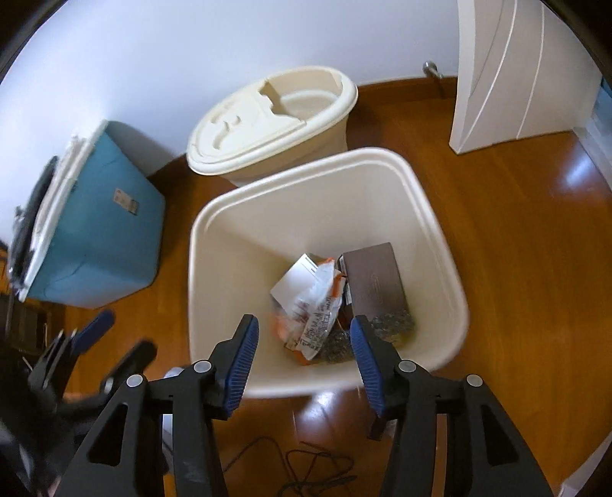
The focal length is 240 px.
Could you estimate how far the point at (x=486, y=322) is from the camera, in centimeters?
32.6
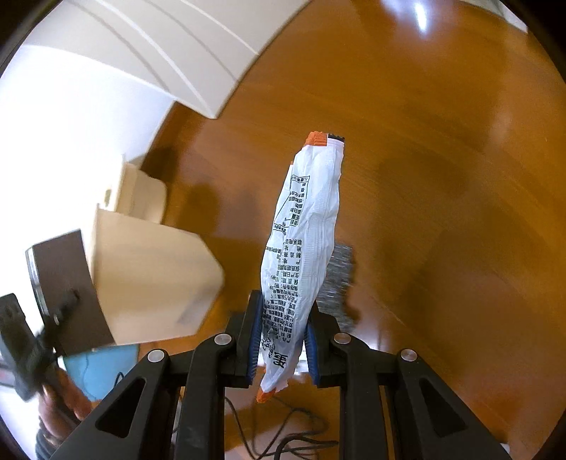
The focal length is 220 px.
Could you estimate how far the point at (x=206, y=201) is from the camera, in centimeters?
49.9
